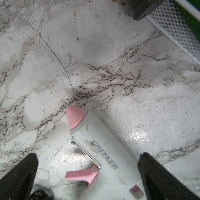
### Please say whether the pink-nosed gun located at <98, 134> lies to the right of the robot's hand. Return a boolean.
True

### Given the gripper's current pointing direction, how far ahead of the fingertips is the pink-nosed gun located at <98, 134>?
4.1 cm.

